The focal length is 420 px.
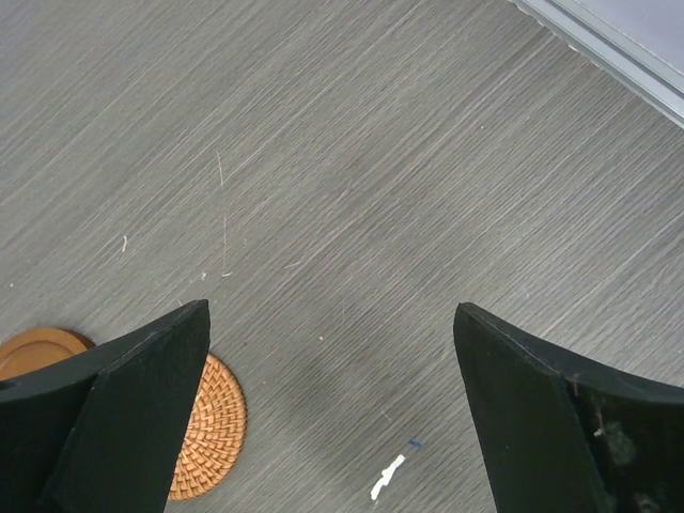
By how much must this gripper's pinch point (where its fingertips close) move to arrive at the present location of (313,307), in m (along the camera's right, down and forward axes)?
(-0.013, 0.013, 0.129)

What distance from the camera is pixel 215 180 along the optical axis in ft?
1.02

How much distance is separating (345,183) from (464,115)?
0.09 meters

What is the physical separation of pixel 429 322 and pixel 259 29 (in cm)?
26.2

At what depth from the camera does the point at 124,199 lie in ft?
1.06

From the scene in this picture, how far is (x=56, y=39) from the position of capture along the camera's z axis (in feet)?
1.22

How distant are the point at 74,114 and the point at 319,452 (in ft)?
1.09

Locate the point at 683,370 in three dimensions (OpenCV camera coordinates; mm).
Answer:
(194, 61, 232)

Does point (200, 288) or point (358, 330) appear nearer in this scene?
point (358, 330)

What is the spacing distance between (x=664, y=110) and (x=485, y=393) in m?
0.26

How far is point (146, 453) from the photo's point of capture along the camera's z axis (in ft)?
0.33

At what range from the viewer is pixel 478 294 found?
26.1 centimetres

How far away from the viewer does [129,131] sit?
13.19 inches

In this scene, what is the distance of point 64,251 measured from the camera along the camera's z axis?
324 mm

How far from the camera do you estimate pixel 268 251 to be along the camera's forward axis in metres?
0.29

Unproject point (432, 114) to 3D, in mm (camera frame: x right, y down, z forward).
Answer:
(67, -102, 290)

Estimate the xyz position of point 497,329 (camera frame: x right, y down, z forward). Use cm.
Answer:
(4.4, 1.9, 11.4)

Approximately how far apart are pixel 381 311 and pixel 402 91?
0.16 meters

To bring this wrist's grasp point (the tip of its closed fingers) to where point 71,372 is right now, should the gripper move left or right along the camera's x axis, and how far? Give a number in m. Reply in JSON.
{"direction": "left", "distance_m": 0.052}

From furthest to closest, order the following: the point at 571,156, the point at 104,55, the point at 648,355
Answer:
the point at 104,55, the point at 571,156, the point at 648,355

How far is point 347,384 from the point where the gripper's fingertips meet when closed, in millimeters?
130

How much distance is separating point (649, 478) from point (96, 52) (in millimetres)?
445

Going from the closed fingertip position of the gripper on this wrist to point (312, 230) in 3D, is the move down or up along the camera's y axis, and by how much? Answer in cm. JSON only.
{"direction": "up", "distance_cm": 3.9}

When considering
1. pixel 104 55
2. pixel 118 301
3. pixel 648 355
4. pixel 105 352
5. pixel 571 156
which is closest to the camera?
pixel 105 352

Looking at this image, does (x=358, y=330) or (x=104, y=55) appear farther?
(x=104, y=55)

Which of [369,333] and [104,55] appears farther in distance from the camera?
[104,55]

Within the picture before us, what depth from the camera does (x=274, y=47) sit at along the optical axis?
326 millimetres
